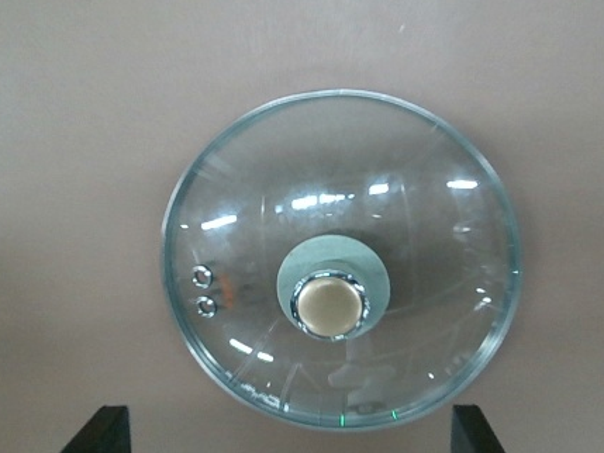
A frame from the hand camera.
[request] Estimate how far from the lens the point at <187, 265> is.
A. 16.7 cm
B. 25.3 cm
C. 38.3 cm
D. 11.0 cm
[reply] C. 38.3 cm
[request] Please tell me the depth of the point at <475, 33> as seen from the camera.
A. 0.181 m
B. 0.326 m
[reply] B. 0.326 m
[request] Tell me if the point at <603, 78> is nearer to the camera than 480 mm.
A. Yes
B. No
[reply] A. Yes
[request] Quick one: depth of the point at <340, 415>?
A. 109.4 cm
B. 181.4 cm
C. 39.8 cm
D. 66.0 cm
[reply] C. 39.8 cm
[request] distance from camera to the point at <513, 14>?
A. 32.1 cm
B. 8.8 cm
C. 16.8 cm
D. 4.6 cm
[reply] A. 32.1 cm
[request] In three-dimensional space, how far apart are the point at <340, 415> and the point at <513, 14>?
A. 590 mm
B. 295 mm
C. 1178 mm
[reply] B. 295 mm
